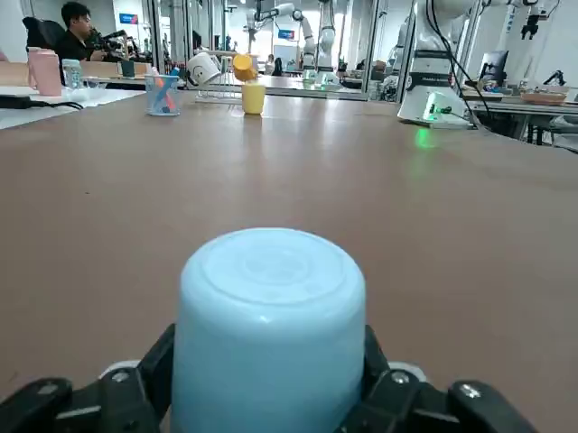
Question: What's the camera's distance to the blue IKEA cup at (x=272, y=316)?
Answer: ~9.2cm.

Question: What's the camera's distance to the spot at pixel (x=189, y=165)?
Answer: ~49.9cm.

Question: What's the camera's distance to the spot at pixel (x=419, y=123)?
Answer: ~108.9cm.

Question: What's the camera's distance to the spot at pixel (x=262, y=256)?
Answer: ~11.4cm.

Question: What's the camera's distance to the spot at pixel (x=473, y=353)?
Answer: ~19.4cm.

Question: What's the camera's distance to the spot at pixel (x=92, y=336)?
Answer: ~18.7cm.

